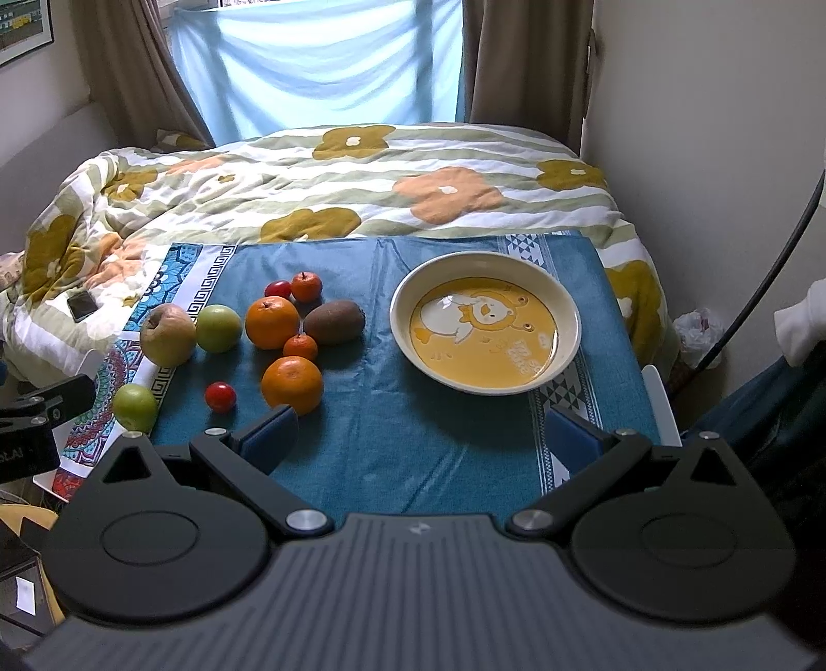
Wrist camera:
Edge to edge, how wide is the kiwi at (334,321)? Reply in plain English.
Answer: Close to 4.7 cm.
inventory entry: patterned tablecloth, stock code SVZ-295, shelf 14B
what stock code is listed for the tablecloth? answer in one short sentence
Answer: the tablecloth's stock code is SVZ-295.
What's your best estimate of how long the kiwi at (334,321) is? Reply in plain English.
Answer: Around 6.8 cm, longest side.
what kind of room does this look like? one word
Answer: bedroom
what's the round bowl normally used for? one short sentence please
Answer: it's normally used for holding or serving food.
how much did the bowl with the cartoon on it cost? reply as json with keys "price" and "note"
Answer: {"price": null, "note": "can't tell the price from the photo"}
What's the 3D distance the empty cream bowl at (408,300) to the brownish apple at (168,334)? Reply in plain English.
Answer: Around 27.3 cm.
